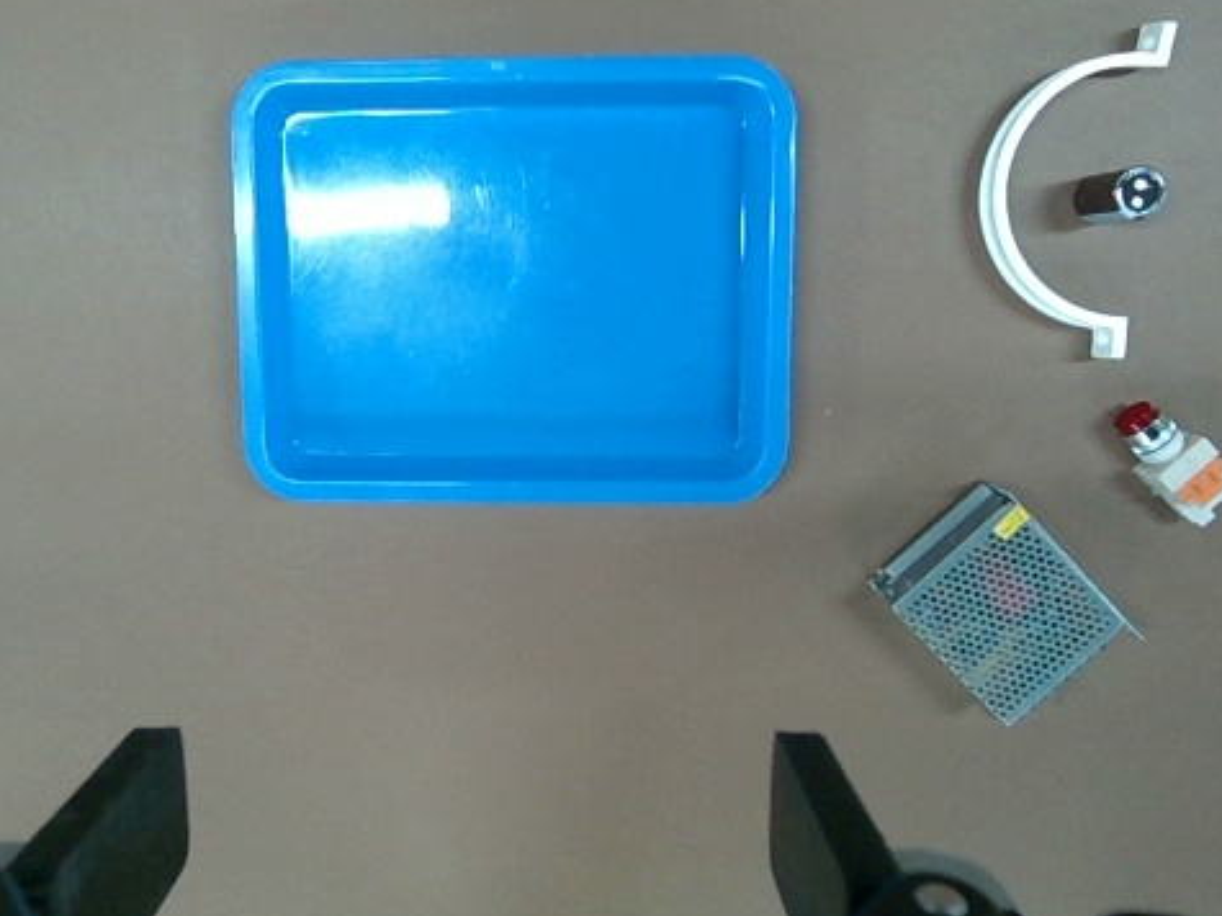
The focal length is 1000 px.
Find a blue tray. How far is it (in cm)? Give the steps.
Position in the image: (513, 268)
Edges: (237, 279), (791, 279)
Span in pixels = 791 - 237 = 554 px
Actual span ≈ 33.0 cm
Distance = focal length · actual span / span in pixels = 1000 · 33.0 / 554 = 59.6 cm
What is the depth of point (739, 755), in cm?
65.8
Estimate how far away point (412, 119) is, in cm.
61.1
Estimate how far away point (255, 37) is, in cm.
60.9
